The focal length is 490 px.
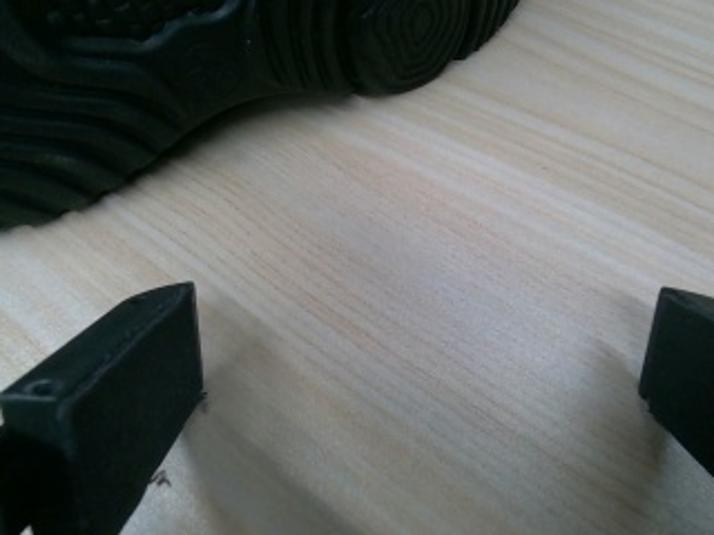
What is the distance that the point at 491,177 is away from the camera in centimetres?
12.3

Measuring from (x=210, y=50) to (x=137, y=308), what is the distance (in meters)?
0.06

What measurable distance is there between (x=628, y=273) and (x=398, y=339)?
0.184 ft

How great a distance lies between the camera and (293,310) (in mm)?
109

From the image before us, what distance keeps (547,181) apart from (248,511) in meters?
0.10

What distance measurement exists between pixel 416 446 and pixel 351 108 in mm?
90

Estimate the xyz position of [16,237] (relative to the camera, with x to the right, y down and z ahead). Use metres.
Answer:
(-0.083, -0.007, 0.120)

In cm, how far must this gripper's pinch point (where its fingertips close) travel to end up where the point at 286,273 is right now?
2.9

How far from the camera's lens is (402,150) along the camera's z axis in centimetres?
12.8

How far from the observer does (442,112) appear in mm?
134

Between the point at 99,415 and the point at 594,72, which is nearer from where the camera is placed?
the point at 99,415

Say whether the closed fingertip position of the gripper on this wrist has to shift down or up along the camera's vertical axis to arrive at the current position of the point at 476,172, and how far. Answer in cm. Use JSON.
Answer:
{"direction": "up", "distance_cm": 3.1}

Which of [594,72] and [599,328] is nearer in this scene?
[599,328]

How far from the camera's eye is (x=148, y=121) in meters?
0.11

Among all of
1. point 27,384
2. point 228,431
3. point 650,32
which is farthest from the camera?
point 650,32

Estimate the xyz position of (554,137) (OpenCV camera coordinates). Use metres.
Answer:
(0.053, -0.035, 0.129)

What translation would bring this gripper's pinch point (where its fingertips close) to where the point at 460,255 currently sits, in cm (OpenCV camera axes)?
(1.2, -0.9, 0.2)

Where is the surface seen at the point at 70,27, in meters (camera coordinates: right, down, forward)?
(-0.053, -0.044, 0.090)

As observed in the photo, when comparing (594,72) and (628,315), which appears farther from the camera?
(594,72)

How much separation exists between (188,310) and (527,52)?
0.12m

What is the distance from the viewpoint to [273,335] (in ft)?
0.35

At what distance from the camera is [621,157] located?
0.12m

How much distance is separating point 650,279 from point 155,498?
0.12 meters

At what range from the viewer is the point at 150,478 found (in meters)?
0.07

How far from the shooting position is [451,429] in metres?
0.10

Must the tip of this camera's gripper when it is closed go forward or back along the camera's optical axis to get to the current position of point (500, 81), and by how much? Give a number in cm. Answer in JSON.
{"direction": "forward", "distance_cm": 2.6}

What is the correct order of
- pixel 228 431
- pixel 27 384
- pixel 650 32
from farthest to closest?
pixel 650 32, pixel 228 431, pixel 27 384
